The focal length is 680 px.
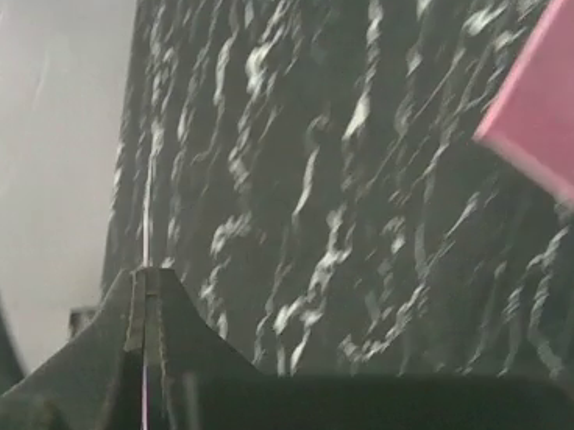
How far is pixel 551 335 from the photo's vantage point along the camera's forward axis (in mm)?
340

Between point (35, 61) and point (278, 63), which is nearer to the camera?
point (278, 63)

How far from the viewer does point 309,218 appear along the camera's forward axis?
1.586 feet

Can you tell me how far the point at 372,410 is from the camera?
0.038m

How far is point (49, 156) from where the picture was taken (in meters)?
0.782

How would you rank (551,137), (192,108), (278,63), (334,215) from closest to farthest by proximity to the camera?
(551,137)
(334,215)
(278,63)
(192,108)

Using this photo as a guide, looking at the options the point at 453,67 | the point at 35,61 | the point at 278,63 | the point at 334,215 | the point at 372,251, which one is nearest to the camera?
the point at 453,67

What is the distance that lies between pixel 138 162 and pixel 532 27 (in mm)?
470

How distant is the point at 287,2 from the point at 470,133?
192 mm

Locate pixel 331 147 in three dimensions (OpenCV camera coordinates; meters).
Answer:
(0.027, -0.045, 0.463)

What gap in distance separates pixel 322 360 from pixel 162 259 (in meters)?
0.256

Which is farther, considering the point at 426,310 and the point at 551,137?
the point at 426,310

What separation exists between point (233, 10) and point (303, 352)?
28.1 centimetres

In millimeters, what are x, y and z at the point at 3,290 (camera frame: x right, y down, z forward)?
(-360, 98, 816)

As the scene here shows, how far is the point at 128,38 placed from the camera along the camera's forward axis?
0.780 metres

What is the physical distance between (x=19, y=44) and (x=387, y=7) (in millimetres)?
466

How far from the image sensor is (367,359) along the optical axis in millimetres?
439

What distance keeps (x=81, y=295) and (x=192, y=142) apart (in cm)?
36.7

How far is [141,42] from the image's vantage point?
2.329ft

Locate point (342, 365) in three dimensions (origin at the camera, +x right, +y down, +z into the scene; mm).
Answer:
(33, 98, 459)

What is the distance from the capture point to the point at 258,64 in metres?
0.529

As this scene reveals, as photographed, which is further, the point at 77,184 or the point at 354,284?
the point at 77,184

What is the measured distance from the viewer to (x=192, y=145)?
0.622m
